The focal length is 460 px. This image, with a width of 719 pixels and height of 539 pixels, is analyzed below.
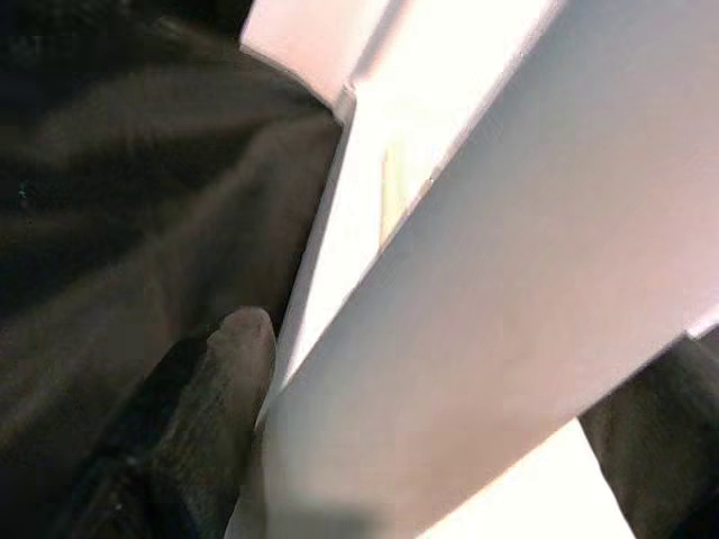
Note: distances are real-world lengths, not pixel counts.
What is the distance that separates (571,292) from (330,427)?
0.040 meters

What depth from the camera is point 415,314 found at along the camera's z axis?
6.2 centimetres

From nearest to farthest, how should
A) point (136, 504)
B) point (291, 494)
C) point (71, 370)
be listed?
1. point (136, 504)
2. point (291, 494)
3. point (71, 370)

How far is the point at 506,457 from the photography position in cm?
6.5

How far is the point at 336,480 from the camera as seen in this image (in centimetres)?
7.0

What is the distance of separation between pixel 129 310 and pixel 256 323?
0.105 meters

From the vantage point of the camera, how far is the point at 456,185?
2.43 inches

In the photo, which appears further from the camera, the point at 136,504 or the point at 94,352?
the point at 94,352

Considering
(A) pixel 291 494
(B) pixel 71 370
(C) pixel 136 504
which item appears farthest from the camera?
(B) pixel 71 370

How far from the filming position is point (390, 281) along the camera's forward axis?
0.066 meters

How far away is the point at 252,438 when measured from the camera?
8.1 cm

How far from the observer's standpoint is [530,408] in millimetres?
61

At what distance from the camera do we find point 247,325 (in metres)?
0.086

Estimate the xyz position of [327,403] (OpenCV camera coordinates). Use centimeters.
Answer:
(-0.6, 2.1, 7.1)

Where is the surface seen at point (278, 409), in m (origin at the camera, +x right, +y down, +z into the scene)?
(-0.016, 0.025, 0.081)

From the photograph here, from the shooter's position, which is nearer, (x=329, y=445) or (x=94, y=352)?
(x=329, y=445)

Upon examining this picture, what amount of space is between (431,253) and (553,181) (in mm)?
17

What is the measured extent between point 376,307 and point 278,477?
0.035 metres

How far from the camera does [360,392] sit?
0.221 feet

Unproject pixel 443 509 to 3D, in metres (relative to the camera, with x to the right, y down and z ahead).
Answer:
(0.012, 0.038, 0.071)

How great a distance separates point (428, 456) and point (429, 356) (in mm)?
15

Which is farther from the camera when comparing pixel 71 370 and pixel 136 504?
pixel 71 370
